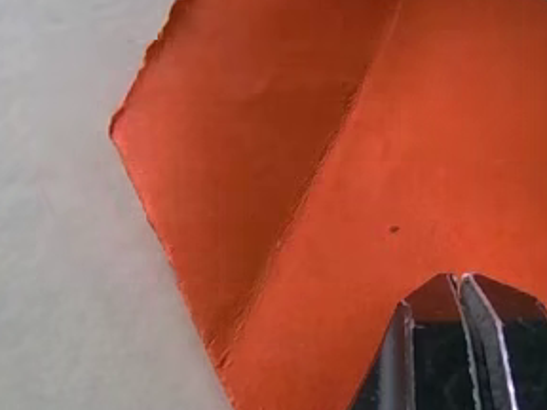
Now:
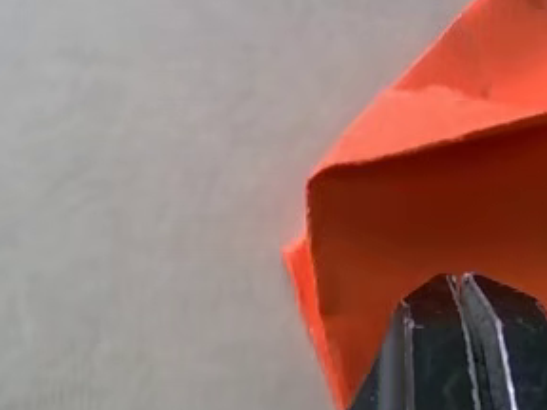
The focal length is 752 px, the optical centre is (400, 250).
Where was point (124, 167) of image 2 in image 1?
[41, 303]
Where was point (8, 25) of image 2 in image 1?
out of view
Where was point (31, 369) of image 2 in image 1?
out of view
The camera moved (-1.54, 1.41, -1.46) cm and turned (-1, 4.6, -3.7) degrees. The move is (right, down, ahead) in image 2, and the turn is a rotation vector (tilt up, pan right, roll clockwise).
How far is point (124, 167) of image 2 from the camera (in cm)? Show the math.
Same point in image 1: (41, 303)
Lens distortion: small
Without the rotation = (41, 303) rotated by (1, -4.6, 3.7) degrees = (-38, 266)
Disparity in x = -38 - 124 = -162 px
Pixels from centre = -38 - 400 = -438 px
Depth = (focal length * move right - pixels from centre * move ahead) / disparity = (752 * (-1.54) - (-438) * (-1.46)) / (-162) = (-1158.08 - 639.48) / (-162) = -1797.56 / (-162) = 11.1 cm
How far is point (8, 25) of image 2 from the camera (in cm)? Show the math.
Same point in image 1: out of view, so can't triangulate
Depth by eye: about 11.9 cm
